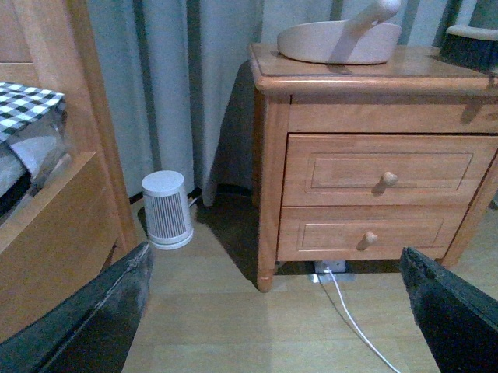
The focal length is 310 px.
(1) distance left right from fingers to the black-and-white checked bedsheet @ <25, 104>? Answer in centimeters.
Solution: left 29.8 cm
